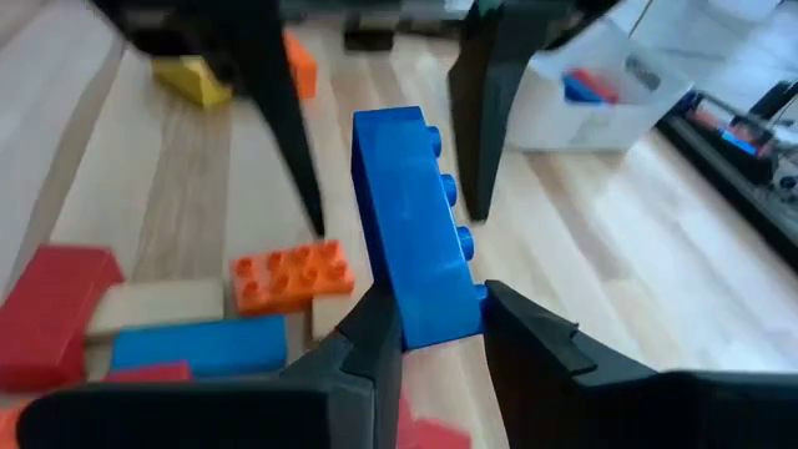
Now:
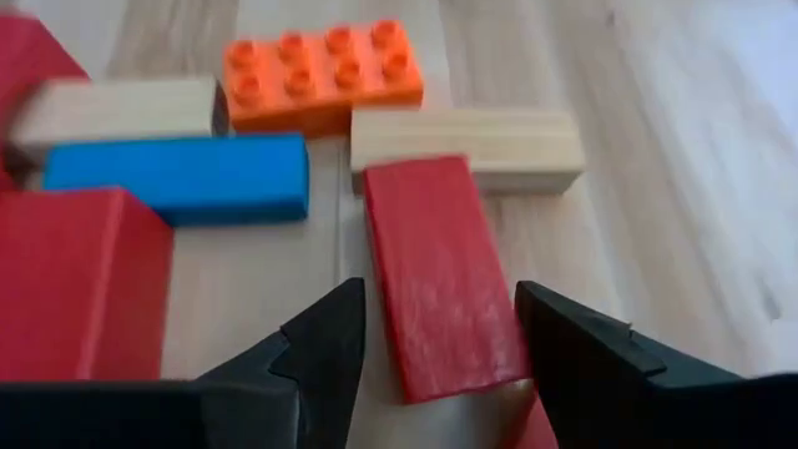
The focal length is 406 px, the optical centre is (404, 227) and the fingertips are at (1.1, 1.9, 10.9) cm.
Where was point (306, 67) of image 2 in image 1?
[285, 274]
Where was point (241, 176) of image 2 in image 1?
[247, 346]
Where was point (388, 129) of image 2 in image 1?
[335, 309]
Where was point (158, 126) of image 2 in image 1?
[189, 315]
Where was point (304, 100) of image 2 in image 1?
[284, 294]
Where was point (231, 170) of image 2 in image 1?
[240, 342]
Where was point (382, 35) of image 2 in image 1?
[329, 251]
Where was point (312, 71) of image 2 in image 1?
[289, 276]
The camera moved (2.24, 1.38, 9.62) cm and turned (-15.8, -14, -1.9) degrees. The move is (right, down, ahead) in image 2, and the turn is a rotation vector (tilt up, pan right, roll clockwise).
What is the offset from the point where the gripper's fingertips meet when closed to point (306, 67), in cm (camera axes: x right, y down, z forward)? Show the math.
Match in image 1: (285, 274)
Lens distortion: small
With the camera's turn undone = (285, 274) rotated by (15.8, 14, 1.9) degrees = (388, 159)
Shift in y = 159 - 67 = 92 px
Pixels from centre = 159 - 227 = -68 px
Depth = (focal length * move down - pixels from centre * move ahead) / shift = (406 * 1.38 - (-68) * 9.62) / 92 = (560.28 - (-654.16)) / 92 = 1214.44 / 92 = 13.2 cm
Right of the camera = (x - centre x) * depth / focal length = (306 - 404) * 13.2 / 406 = -3.2 cm
Down from the camera = (y - centre y) * depth / focal length = (67 - 227) * 13.2 / 406 = -5.2 cm
From the fingertips = (right, down, depth) - fingertips = (-3.2, -5.2, 13.2) - (1.1, 1.9, 10.9) = (-4.3, -7.1, 2.3) cm
Between the fingers? no
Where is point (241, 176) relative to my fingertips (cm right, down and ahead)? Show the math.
Match in image 1: (247, 346)
Lens distortion: small
With the camera's turn undone = (247, 346) rotated by (15.8, 14, 1.9) degrees = (356, 224)
Shift in x = 356 - 241 = 115 px
Pixels from centre = 356 - 404 = -48 px
Depth = (focal length * move right - pixels from centre * move ahead) / shift = (406 * 2.24 - (-48) * 9.62) / 115 = (909.44 - (-461.76)) / 115 = 1371.2 / 115 = 11.9 cm
Right of the camera = (x - centre x) * depth / focal length = (241 - 404) * 11.9 / 406 = -4.8 cm
Down from the camera = (y - centre y) * depth / focal length = (176 - 227) * 11.9 / 406 = -1.5 cm
From the fingertips = (right, down, depth) - fingertips = (-4.8, -1.5, 11.9) - (1.1, 1.9, 10.9) = (-5.9, -3.4, 1.0) cm
Between the fingers? no
